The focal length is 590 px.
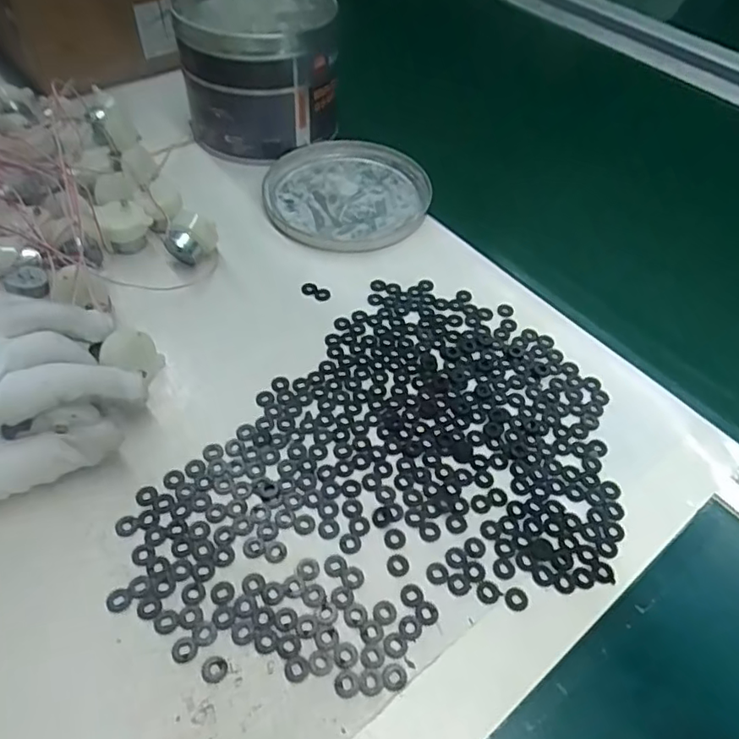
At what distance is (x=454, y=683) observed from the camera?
0.831 feet

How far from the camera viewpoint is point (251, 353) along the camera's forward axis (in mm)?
368

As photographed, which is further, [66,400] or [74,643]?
[66,400]

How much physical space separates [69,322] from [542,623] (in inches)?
11.19

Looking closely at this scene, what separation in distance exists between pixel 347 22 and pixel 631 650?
0.45m

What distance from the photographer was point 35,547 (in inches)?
10.95

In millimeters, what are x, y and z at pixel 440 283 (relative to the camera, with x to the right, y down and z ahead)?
(49, -60, 409)

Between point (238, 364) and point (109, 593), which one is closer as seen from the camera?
point (109, 593)

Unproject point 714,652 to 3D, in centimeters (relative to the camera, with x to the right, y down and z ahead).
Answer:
(15.9, 13.0, 26.9)

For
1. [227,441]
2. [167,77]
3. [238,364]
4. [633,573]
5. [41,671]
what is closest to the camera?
[41,671]

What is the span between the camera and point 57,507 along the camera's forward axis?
0.29 metres

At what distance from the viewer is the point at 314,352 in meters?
0.36

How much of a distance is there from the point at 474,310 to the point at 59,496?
0.886 ft

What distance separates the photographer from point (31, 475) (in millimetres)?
286

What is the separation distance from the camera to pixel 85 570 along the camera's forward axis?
10.77 inches

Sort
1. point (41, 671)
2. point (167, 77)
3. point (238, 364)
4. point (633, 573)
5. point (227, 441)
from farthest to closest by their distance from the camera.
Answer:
point (167, 77) → point (238, 364) → point (227, 441) → point (633, 573) → point (41, 671)

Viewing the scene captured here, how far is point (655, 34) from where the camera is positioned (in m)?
0.73

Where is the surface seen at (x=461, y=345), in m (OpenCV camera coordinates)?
(0.059, -0.015, 0.375)

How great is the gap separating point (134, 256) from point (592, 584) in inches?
14.10

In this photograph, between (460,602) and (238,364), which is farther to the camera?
(238,364)

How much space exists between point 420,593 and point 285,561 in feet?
0.22

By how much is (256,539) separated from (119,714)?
0.09m

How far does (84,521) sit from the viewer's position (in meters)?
0.29
